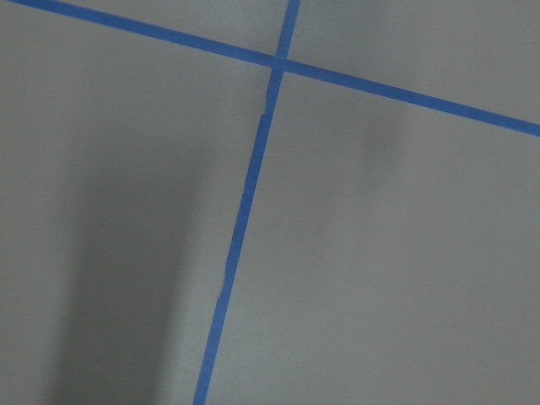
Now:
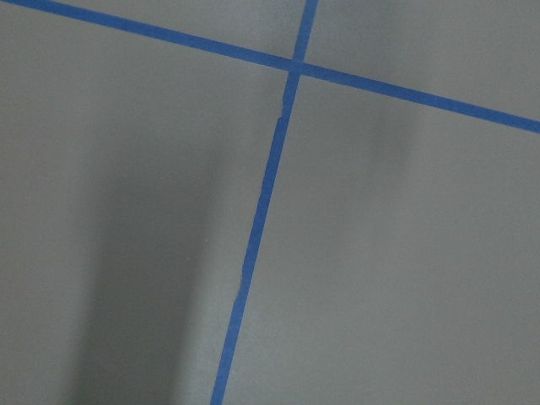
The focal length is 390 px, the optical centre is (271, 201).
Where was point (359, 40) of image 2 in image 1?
[342, 37]
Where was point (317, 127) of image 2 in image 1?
[301, 124]
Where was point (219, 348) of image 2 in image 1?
[202, 346]
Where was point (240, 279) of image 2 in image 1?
[224, 277]
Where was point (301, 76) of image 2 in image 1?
[285, 73]
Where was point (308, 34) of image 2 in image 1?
[291, 30]
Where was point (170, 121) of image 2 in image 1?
[152, 118]
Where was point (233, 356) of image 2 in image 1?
[216, 354]
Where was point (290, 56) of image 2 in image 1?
[273, 53]
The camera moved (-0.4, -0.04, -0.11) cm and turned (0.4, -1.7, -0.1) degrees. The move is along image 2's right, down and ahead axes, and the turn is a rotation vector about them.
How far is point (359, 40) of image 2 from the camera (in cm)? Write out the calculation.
Same point in image 1: (342, 37)
Lens distortion: small
Corrected for the turn = (342, 37) rotated by (-0.4, 1.7, 0.1) degrees = (354, 39)
Shift in x = 354 - 359 = -5 px, too small to triangulate
Depth by eye ≈ 33.1 cm
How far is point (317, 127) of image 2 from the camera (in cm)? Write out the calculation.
Same point in image 1: (301, 124)
Lens distortion: small
Corrected for the turn = (301, 124) rotated by (-0.4, 1.7, 0.1) degrees = (313, 127)
Shift in x = 313 - 317 = -4 px, too small to triangulate
Depth by eye ≈ 33.2 cm
